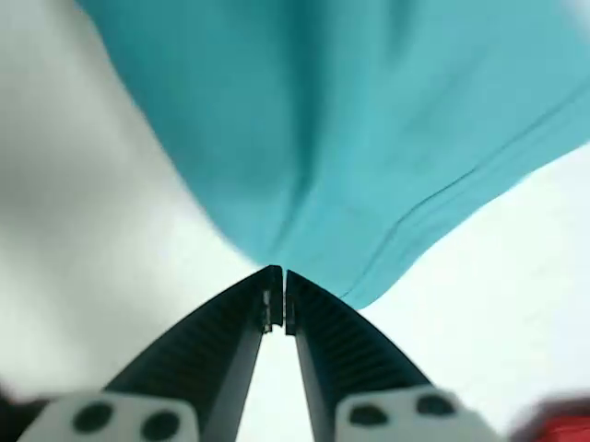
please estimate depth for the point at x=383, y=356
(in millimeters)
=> 93 millimeters
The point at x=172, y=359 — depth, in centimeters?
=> 9.2 centimeters
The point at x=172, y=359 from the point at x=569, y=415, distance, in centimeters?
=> 23.7 centimeters
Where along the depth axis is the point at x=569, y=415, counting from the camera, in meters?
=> 0.227 meters
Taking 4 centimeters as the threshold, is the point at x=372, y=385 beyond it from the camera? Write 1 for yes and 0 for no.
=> 1
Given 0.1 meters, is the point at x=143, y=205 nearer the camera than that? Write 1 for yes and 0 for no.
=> 0
